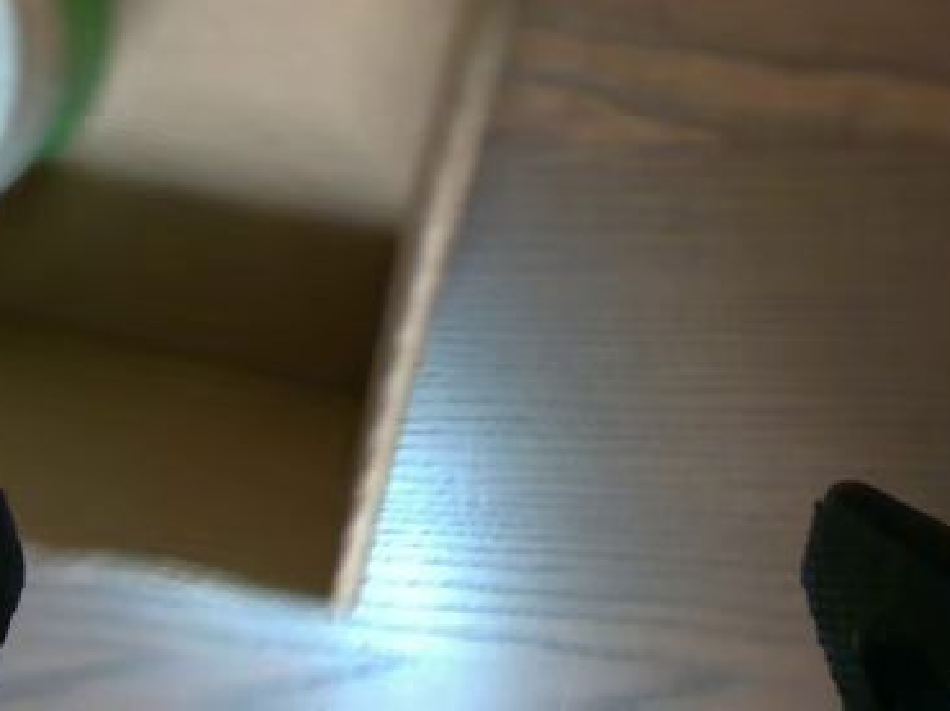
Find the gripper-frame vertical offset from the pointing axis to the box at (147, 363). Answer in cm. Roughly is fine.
6 down
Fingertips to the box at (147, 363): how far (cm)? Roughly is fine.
17
